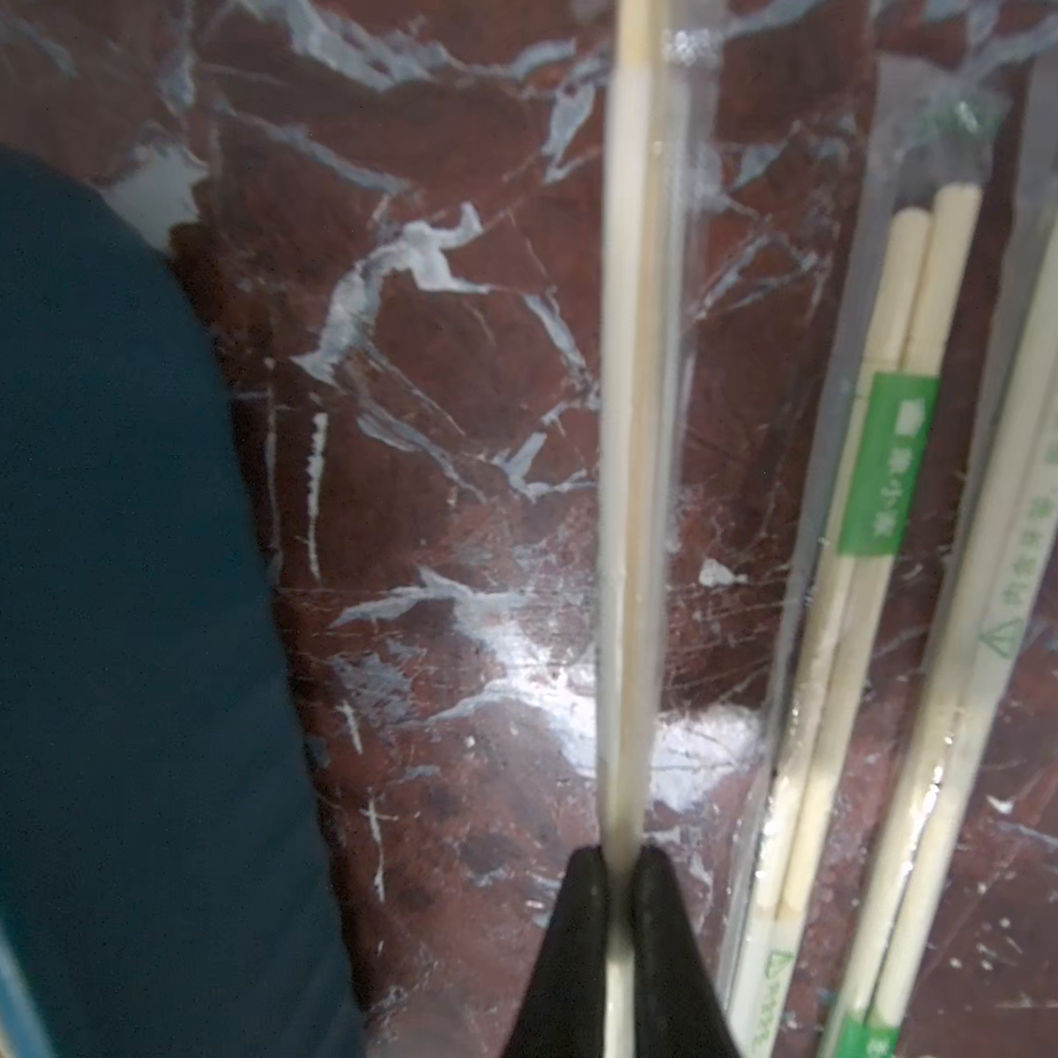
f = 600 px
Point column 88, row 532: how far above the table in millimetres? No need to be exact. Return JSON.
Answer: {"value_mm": 39}
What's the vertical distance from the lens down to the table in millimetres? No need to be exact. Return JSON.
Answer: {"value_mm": 102}
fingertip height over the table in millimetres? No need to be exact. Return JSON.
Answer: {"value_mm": 27}
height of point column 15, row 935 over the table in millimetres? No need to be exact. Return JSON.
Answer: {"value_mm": 63}
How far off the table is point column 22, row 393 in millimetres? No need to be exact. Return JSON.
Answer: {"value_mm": 43}
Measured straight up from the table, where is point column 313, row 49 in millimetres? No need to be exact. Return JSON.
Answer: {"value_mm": 0}
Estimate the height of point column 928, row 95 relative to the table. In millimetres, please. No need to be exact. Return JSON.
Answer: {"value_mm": 0}
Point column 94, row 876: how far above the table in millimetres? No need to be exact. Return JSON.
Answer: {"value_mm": 54}
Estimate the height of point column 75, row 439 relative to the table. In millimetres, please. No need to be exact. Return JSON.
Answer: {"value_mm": 37}
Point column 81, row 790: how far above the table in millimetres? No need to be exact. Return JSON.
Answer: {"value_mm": 52}
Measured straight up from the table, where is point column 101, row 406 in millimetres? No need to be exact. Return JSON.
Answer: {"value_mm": 32}
